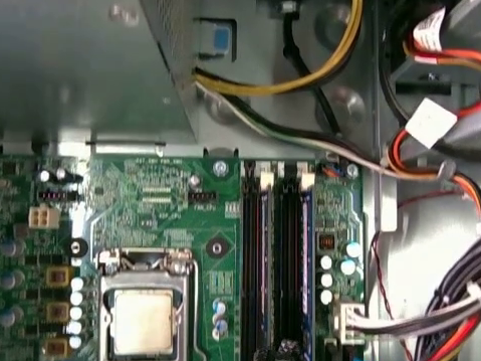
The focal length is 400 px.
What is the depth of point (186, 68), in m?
0.17
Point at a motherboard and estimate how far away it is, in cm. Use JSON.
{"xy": [106, 286], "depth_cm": 20.6}
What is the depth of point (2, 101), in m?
0.15
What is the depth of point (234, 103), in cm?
20.9
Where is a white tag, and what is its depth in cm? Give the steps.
Position in the image: (430, 122)
Edges: (414, 110), (444, 134)
Apparent size = sqrt((444 - 414)^2 + (134 - 110)^2) = 38 px
Actual size: about 1.4 cm
Depth = focal length * actual size / apparent size = 400 * 1.4 / 38 = 14.7 cm
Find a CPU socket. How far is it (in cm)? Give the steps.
Position in the image: (147, 283)
Edges: (100, 313), (188, 313)
Apparent size = 188 - 100 = 88 px
Actual size: about 4.5 cm
Depth = focal length * actual size / apparent size = 400 * 4.5 / 88 = 20.5 cm
